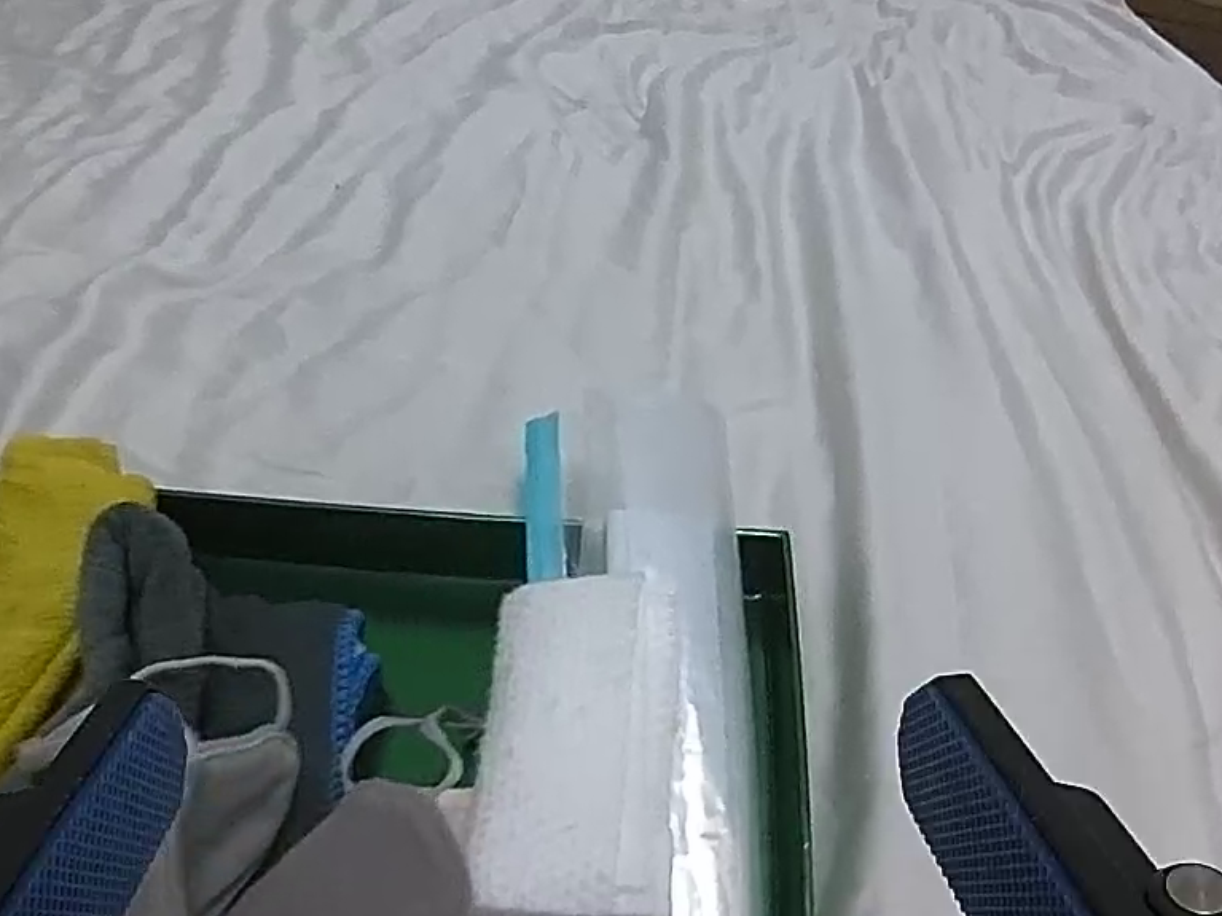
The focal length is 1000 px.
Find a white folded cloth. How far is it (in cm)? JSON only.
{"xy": [582, 782], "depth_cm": 26.0}
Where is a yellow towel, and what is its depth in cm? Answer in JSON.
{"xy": [2, 618], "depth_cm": 27.9}
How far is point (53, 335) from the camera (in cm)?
42.9
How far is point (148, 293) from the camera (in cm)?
45.2
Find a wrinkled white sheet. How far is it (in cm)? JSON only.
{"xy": [526, 96], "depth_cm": 59.8}
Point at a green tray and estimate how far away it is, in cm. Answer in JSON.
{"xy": [771, 601], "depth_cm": 34.5}
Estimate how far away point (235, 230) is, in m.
0.49
